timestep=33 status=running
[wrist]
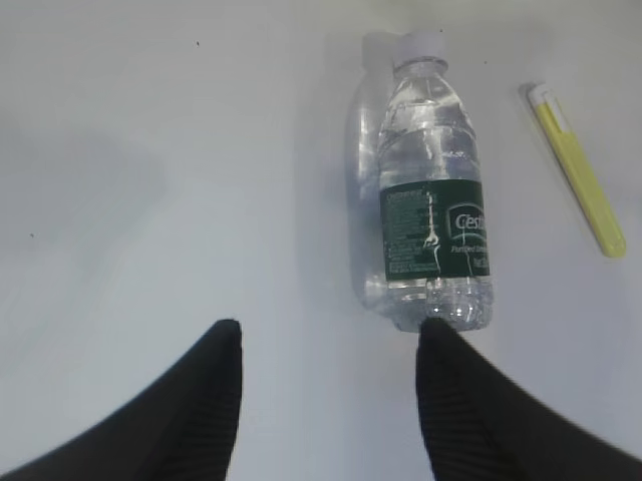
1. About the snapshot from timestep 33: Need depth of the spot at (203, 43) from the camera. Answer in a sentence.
The camera is 31.8 centimetres from the spot at (203, 43).
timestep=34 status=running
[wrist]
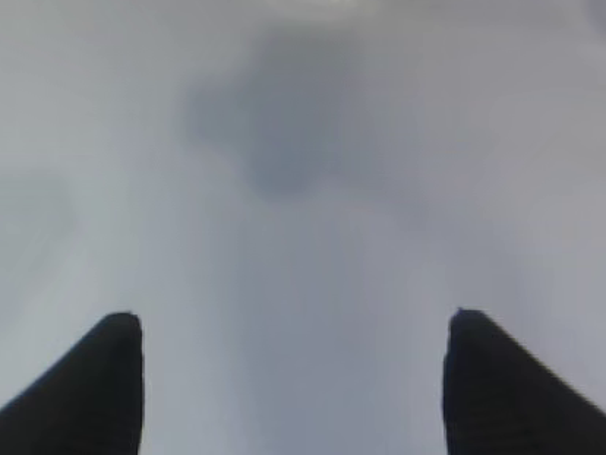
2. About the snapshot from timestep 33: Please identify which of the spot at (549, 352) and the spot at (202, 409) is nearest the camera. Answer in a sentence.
The spot at (202, 409) is closest.
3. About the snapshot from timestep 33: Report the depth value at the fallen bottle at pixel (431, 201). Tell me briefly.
About 26.8 centimetres.
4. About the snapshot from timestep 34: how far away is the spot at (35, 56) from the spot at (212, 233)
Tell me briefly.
8.2 centimetres or so.
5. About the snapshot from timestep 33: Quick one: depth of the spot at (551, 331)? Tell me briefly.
Close to 32.5 centimetres.
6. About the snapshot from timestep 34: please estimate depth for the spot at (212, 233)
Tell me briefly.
24.1 centimetres, roughly.
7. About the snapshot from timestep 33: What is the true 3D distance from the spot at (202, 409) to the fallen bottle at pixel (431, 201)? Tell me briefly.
Around 20.4 centimetres.
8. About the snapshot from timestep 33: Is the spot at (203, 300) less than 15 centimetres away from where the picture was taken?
no
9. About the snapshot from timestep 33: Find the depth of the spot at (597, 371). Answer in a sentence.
The depth is 32.5 centimetres.
